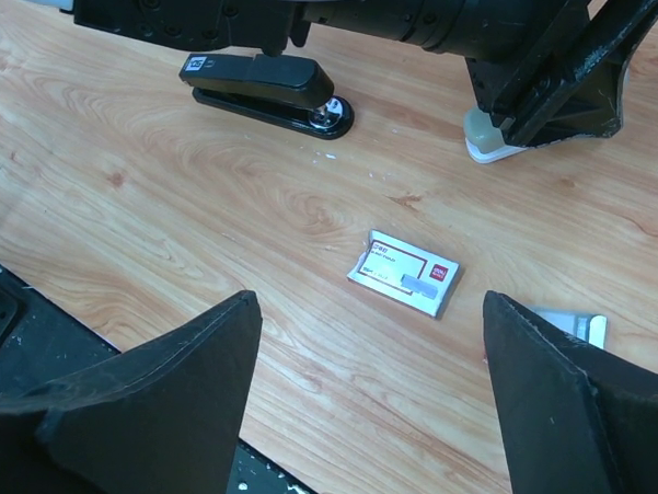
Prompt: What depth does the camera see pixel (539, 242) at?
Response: It's roughly 30.5cm from the lens.

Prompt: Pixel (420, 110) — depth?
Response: I'd say 36.2cm.

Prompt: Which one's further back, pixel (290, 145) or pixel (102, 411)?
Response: Pixel (290, 145) sits farther back.

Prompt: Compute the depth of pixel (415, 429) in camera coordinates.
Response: It's roughly 29.5cm from the lens.

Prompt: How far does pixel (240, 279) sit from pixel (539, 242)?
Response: approx 21.9cm

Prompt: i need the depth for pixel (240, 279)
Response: About 36.6cm from the camera.

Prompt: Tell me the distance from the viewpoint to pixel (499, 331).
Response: 12.3cm from the camera.

